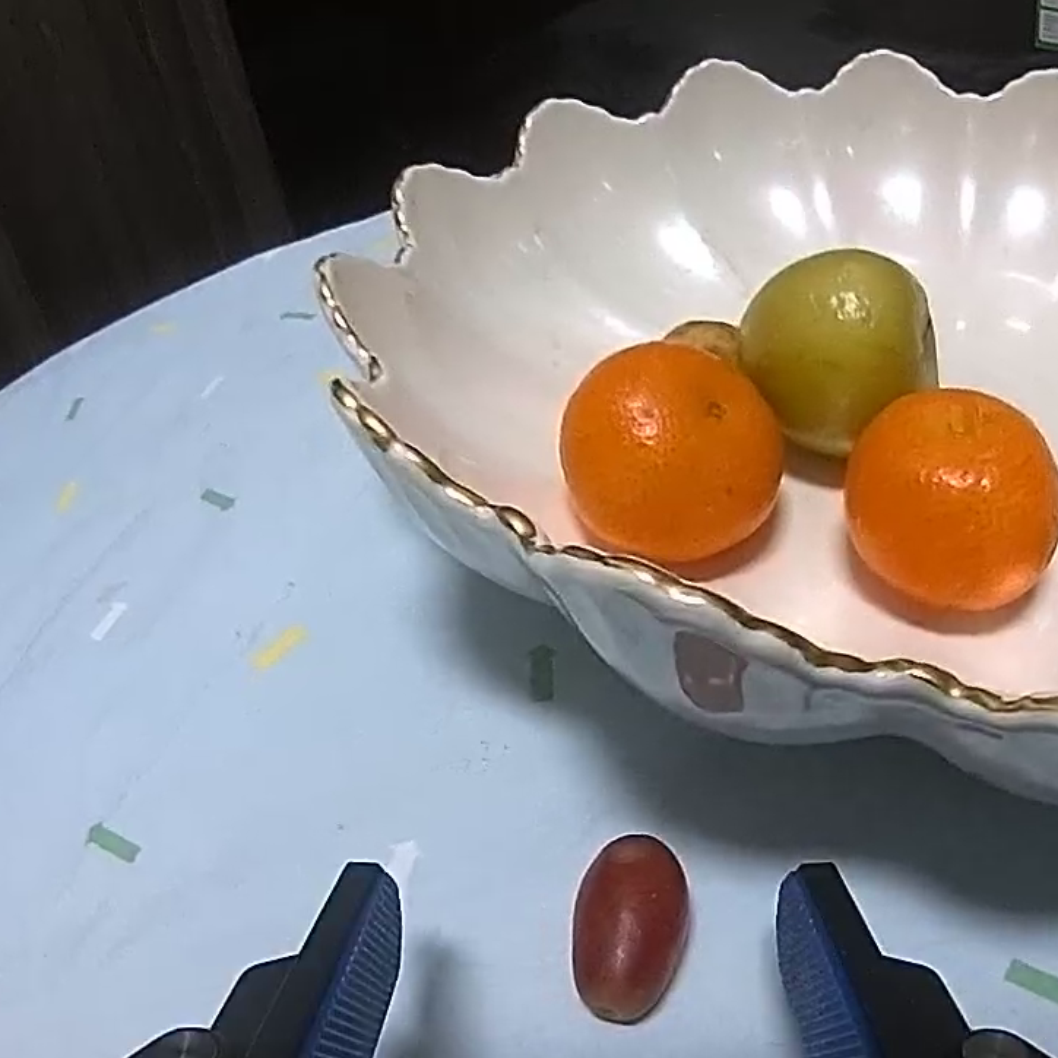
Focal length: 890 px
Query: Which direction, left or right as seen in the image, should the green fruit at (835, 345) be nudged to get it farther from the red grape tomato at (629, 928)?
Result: right
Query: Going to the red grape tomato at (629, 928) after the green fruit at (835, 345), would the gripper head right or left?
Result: left
